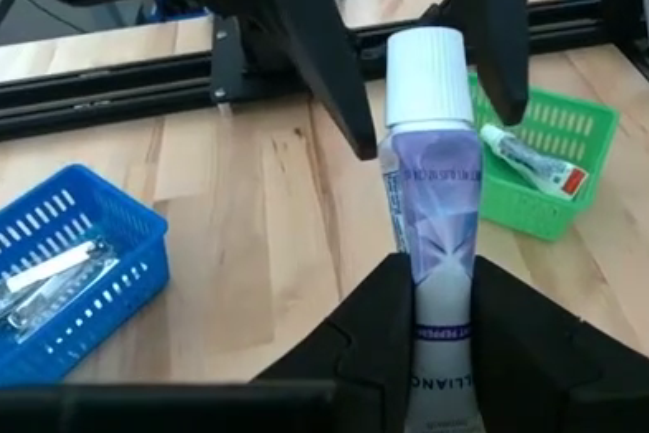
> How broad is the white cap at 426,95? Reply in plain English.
1.4 centimetres or so.
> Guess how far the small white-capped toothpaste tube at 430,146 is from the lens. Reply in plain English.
Approximately 9.0 centimetres.
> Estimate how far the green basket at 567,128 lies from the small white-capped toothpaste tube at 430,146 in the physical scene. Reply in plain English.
Around 37.2 centimetres.
